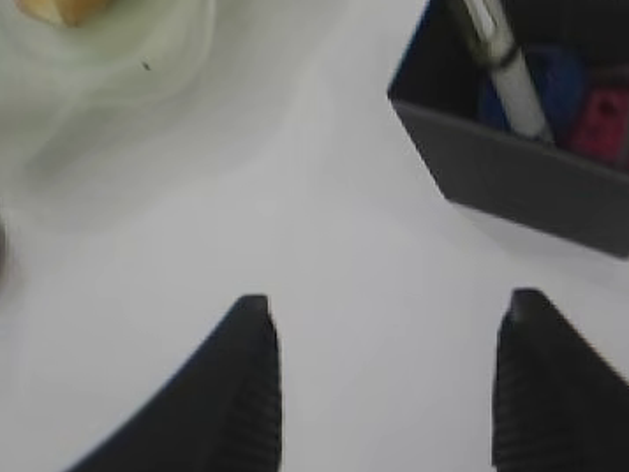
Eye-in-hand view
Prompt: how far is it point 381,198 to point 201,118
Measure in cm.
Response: 8.7

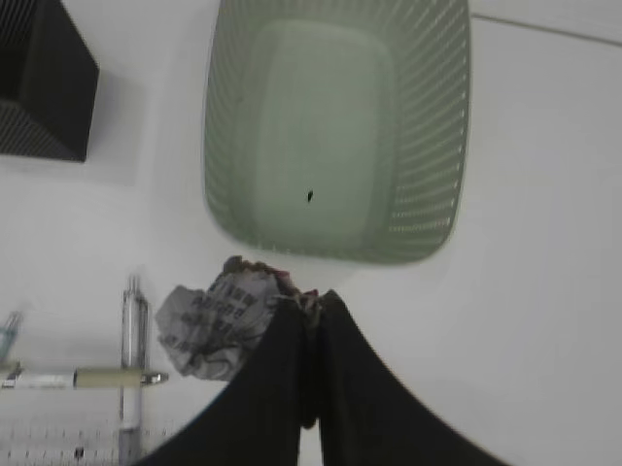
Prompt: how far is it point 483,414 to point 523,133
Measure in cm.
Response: 22.5

